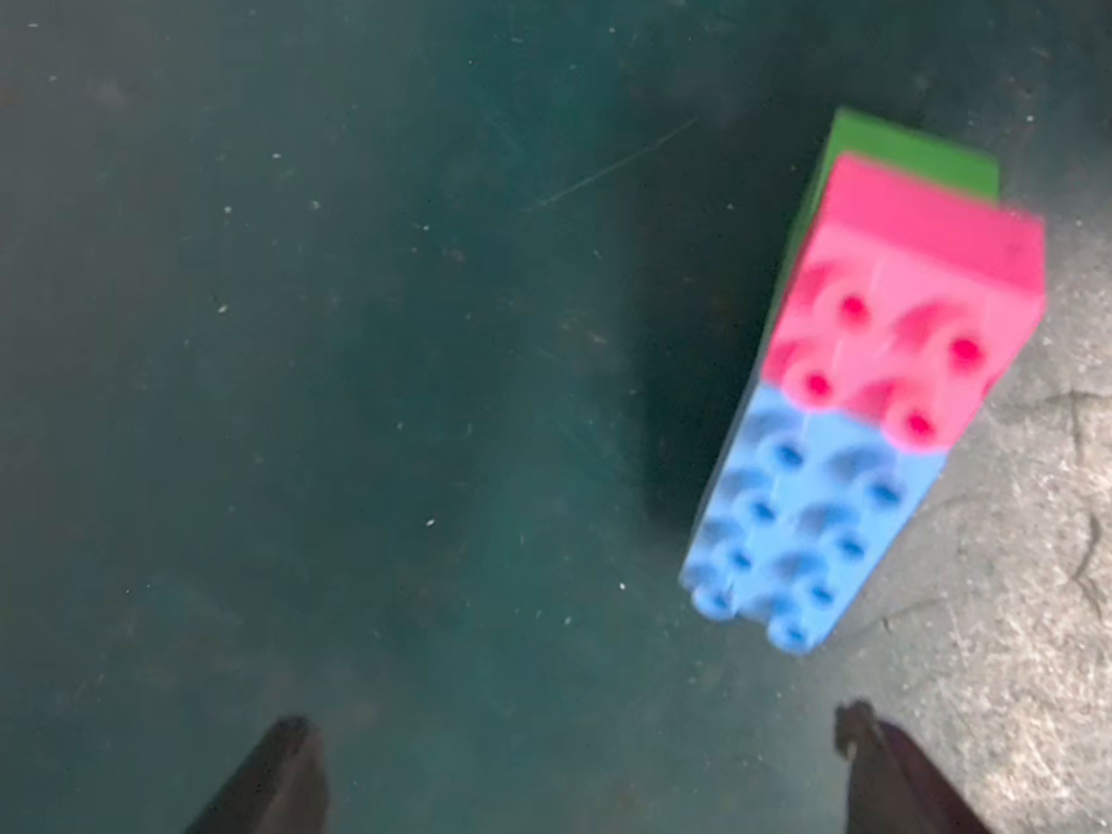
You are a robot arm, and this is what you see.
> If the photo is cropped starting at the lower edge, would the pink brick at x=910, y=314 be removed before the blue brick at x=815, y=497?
no
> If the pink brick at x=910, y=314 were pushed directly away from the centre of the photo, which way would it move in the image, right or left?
right
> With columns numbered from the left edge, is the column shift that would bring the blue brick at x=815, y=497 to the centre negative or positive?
negative
